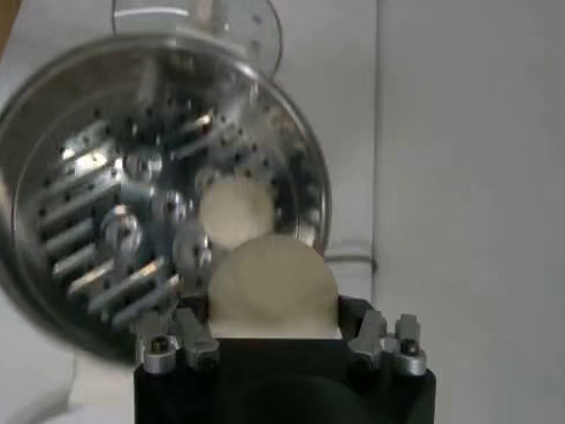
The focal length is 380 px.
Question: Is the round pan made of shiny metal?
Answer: Yes, it is.

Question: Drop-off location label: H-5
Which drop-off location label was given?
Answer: H-5

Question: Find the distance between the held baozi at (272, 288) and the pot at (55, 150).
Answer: 27.3 centimeters

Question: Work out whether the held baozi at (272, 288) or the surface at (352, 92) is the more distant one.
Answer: the surface at (352, 92)

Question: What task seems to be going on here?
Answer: The gripper seems to be moving pale, bun-like items into or out of a metal steamer.

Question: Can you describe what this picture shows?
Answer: A black gripper holds a pale, rounded item over a shiny round metal pan with holes in its base, where another pale round item sits, all on a whitish surface.

